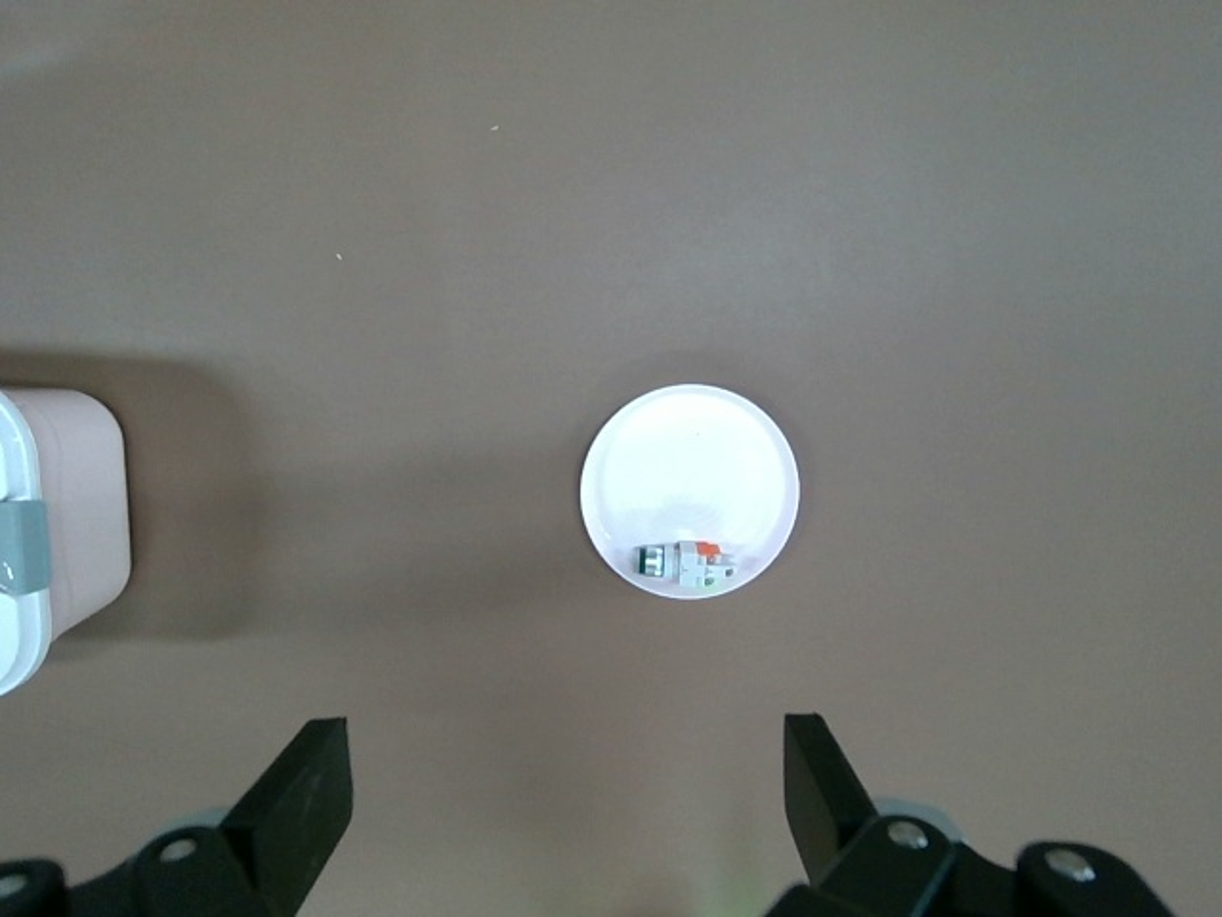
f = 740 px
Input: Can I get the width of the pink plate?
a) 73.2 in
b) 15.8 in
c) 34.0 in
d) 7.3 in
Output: d
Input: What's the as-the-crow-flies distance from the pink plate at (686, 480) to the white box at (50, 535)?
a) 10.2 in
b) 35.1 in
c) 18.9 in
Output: c
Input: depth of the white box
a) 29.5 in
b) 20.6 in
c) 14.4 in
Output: b
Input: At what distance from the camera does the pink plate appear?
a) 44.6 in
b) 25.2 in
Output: b
